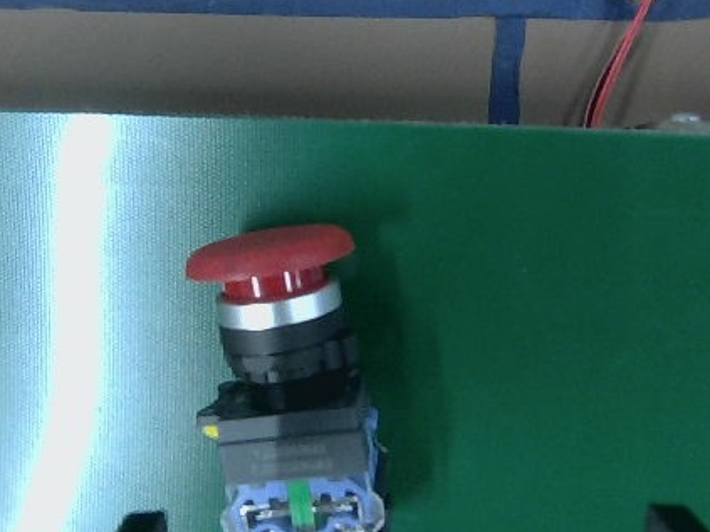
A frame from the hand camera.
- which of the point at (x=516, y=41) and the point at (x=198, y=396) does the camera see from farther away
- the point at (x=516, y=41)
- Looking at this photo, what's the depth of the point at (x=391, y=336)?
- 20.1 cm
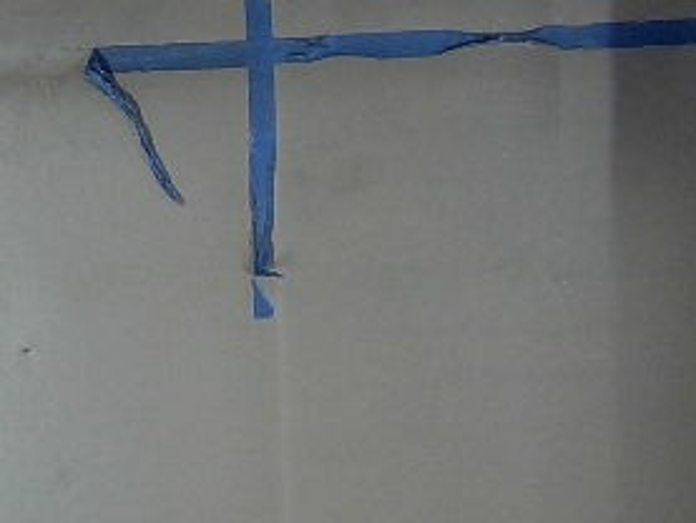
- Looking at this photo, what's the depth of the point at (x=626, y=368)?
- 48.5 cm
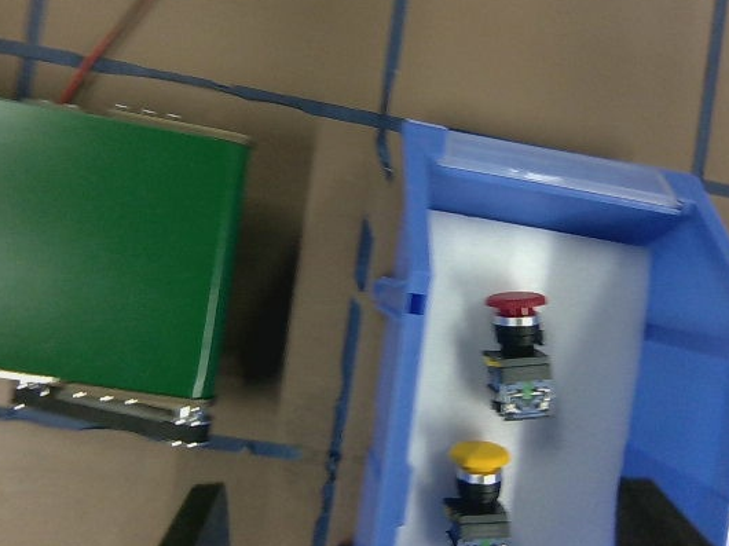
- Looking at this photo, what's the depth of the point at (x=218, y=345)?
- 37.5 cm
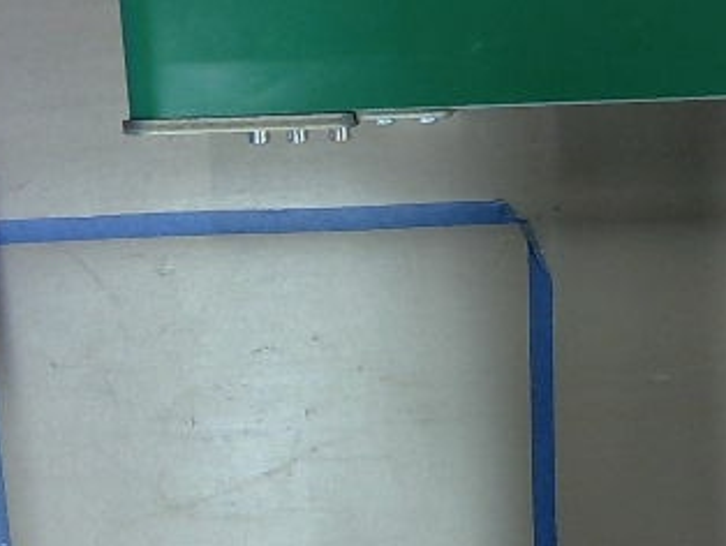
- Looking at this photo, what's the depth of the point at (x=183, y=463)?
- 47.3 cm
